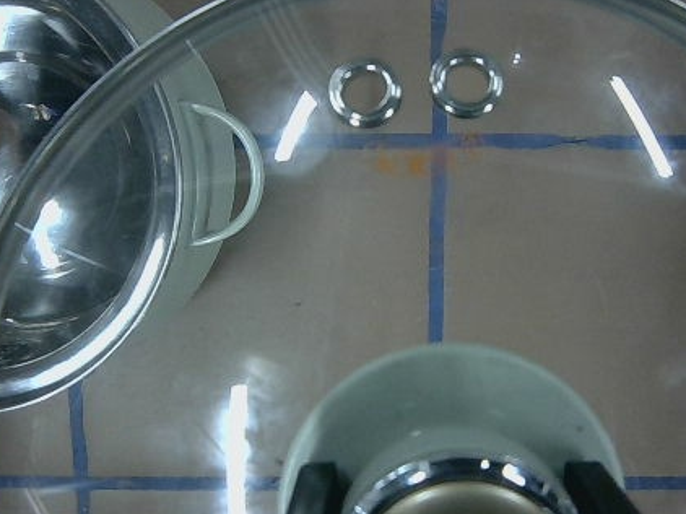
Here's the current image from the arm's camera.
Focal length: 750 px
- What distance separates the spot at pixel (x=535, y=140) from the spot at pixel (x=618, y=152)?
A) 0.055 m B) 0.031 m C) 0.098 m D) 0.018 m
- A) 0.055 m
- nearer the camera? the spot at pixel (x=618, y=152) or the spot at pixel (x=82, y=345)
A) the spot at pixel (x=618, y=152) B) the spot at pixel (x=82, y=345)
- B) the spot at pixel (x=82, y=345)
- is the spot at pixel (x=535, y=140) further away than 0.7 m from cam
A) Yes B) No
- B) No
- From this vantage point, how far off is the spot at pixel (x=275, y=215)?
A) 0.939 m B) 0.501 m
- B) 0.501 m
